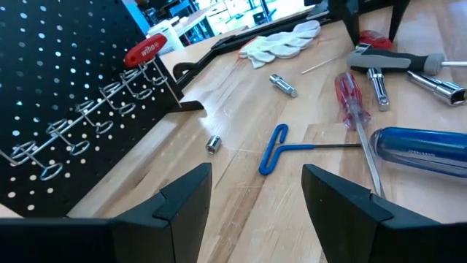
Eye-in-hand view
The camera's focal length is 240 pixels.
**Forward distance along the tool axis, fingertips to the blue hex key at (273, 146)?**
Approx. 15.9 centimetres

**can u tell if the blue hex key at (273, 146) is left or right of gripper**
Right

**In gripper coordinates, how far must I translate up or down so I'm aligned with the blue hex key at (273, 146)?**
Down: 5.3 centimetres

